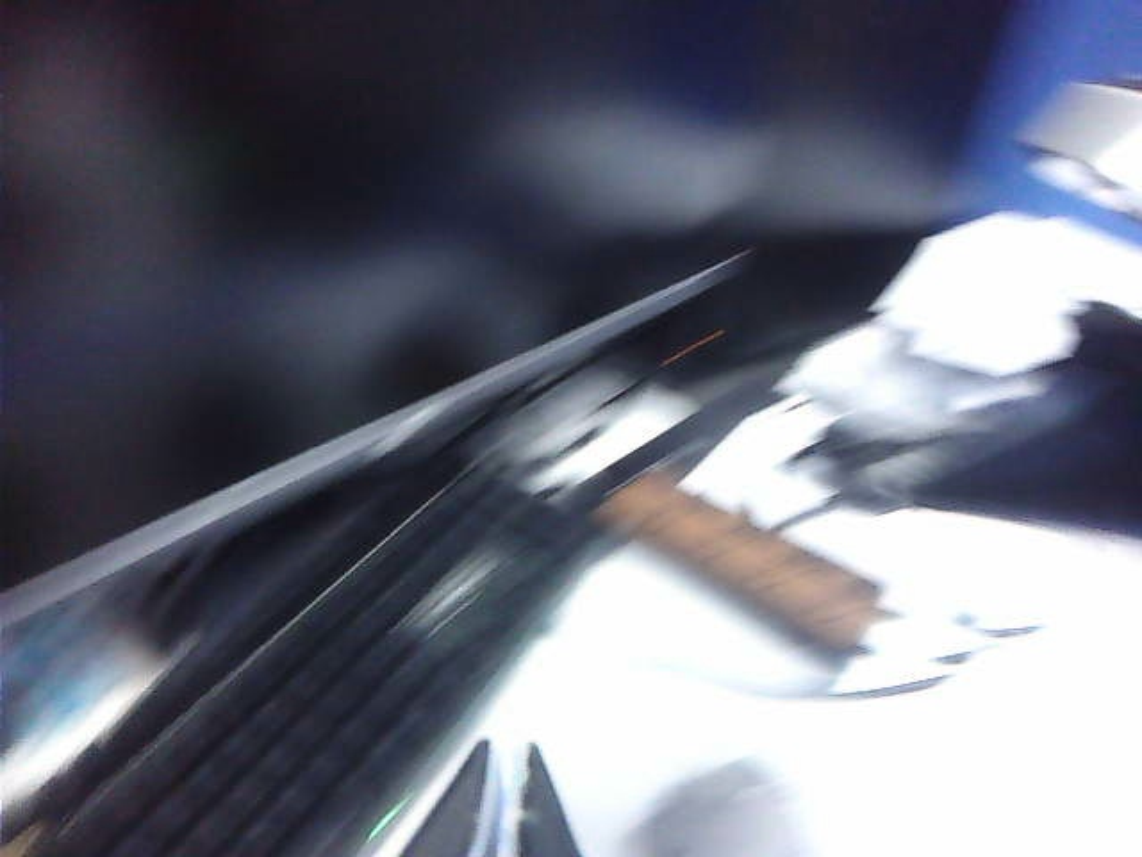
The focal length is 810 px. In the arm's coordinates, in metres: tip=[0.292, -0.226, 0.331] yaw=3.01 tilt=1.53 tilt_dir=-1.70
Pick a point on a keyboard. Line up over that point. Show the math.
Keyboard: at (323, 697)
Spot straight below the gripper: below the image
Gap right in the image ≈ -0.124 m
Gap up in the image ≈ 0.222 m
Image right, in the arm's axes = (cos(yaw), sin(yaw)) = (cos(3.01), sin(3.01)) = (-0.991, 0.131)
Image up, in the arm's axes = (-sin(yaw), cos(yaw)) = (-0.131, -0.991)
Move = gap right × image right + gap up × image up = -0.124 × (-0.991, 0.131) + 0.222 × (-0.131, -0.991) = (0.094, -0.236) m
Goal = tip + move = (0.292, -0.226) + (0.094, -0.236) = (0.386, -0.462) m
Distance to move = √(0.094² + (-0.236)²) = 0.254 m
Lined up already (within 0.02 m)? 0.254 ≥ 0.02, so no
